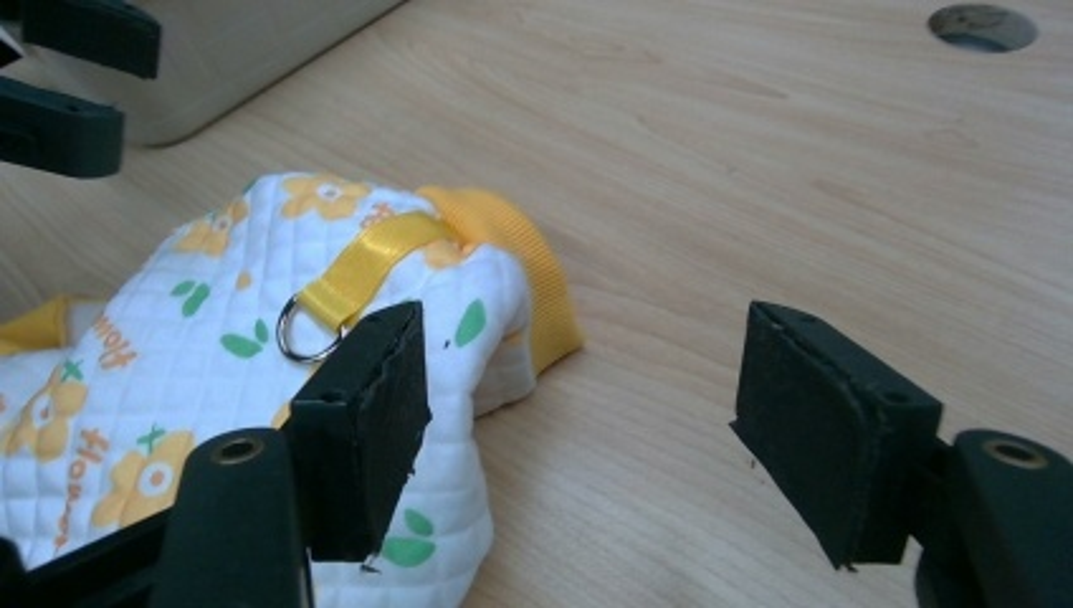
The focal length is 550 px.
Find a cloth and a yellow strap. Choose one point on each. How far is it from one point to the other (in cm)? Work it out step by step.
Cloth: pixel (175, 373), depth ≈ 16.0 cm
Yellow strap: pixel (337, 297), depth ≈ 15.8 cm
Difference across the image ≈ 5.3 cm
Depth difference = 16.0 - 15.8 = 0.2 cm
Total distance = sqrt(difference across the image^2 + depth difference^2) = sqrt(5.3^2 + 0.2^2) = 5.3 cm
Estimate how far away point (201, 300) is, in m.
0.173
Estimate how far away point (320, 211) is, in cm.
17.6
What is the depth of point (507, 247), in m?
0.173
